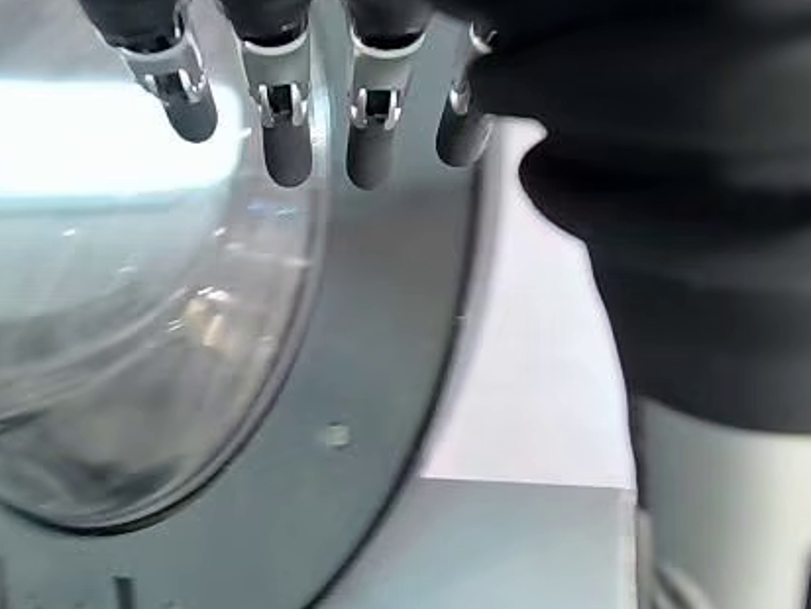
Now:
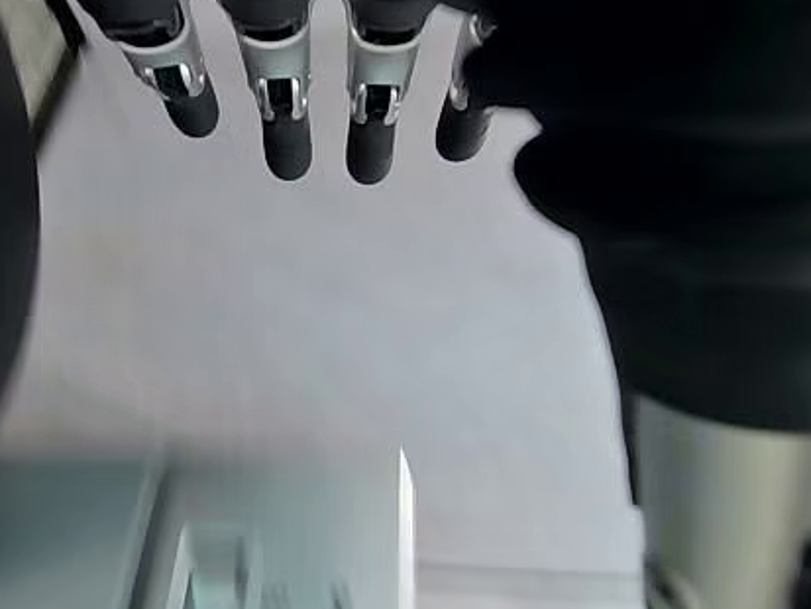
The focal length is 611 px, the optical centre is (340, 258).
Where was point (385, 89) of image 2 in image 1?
on the gripper
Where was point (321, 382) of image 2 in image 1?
hidden
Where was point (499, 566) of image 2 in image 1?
out of view
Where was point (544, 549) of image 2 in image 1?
out of view
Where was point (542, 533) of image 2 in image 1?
out of view
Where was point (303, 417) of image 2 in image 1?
hidden
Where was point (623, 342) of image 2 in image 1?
on the gripper
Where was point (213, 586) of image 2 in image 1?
out of view
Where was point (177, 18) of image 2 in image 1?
on the gripper
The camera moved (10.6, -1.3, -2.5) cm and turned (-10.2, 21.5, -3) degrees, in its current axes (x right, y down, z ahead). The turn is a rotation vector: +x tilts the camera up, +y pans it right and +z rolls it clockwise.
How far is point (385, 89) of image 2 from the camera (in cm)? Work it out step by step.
Same point in image 1: it moves with the camera, so can't triangulate
Estimated depth ≈ 15.0 cm
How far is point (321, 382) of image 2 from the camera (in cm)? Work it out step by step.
Same point in image 1: hidden, so can't triangulate
Estimated depth ≈ 81.3 cm
